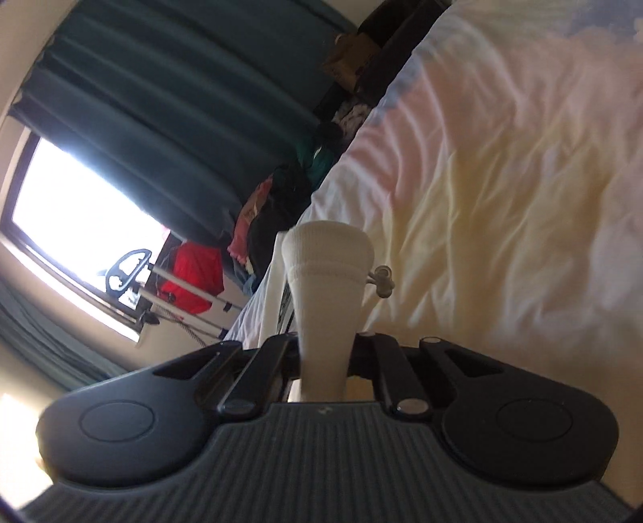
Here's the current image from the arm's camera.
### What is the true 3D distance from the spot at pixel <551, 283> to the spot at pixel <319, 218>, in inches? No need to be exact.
Around 16 inches.

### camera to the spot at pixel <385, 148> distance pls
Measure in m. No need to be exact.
Around 0.46 meters.

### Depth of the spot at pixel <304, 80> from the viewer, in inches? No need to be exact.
Around 57 inches.

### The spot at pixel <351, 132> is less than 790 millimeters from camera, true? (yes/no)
No.

